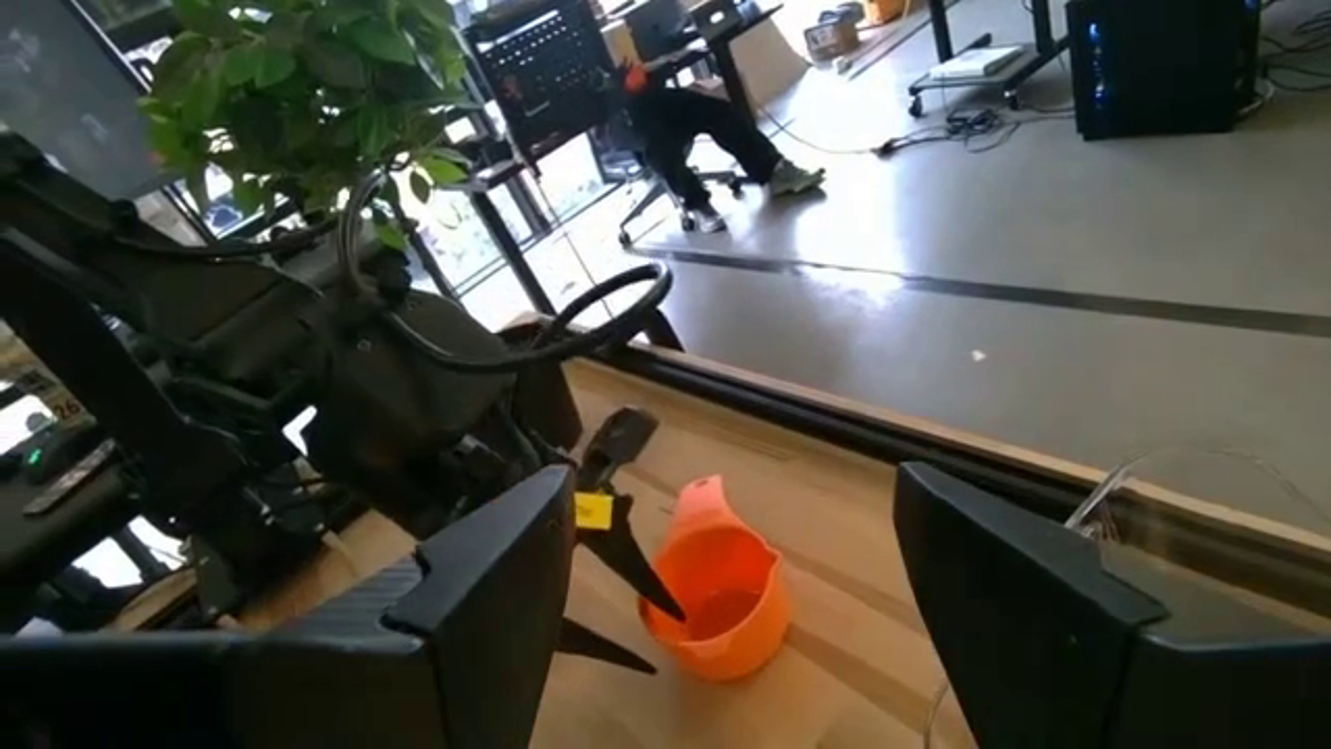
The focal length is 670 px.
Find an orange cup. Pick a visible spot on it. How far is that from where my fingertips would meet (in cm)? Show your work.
Where the fingertips would meet: at (742, 491), depth ~ 10.9 cm
Orange cup: at (718, 564), depth ~ 40.4 cm
Forward = object depth - fingertip depth = 40.4 - 10.9 = 29.5 cm
Right of the fingertips ~ 1.4 cm
Down from the fingertips ~ 9.4 cm
Distance = sqrt(forward**2 + right**2 + down**2) = sqrt(29.5**2 + 1.4**2 + 9.4**2) = 31.0 cm
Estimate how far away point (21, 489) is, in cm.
96.5
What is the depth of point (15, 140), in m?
0.357
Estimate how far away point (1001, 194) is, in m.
2.579
